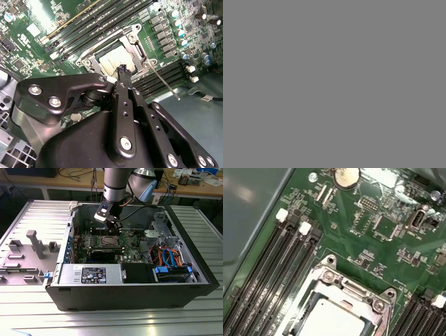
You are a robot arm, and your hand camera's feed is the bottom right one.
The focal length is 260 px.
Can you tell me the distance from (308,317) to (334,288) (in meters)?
0.031

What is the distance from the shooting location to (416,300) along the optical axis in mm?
206

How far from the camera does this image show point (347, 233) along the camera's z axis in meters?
0.210

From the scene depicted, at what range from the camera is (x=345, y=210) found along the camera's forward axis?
20.9 centimetres

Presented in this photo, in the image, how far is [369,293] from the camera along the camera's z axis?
0.670 ft

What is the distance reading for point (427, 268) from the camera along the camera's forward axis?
0.690 feet

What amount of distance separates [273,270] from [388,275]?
0.094m

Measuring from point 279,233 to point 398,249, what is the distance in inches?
3.84

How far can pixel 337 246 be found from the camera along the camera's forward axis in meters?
0.210

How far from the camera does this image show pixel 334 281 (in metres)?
0.208

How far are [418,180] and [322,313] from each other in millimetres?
130

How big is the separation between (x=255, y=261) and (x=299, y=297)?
4.7cm

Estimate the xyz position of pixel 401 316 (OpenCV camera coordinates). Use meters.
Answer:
(0.054, 0.052, 0.208)

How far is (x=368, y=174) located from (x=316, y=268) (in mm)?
88

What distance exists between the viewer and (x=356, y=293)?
0.668 ft

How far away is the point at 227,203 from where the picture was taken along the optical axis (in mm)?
137

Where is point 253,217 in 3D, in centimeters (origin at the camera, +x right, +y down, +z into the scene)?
(-6.0, -2.6, 18.6)

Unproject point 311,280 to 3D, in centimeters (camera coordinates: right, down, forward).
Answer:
(-1.9, 2.3, 20.8)

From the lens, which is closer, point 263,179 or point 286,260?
point 263,179
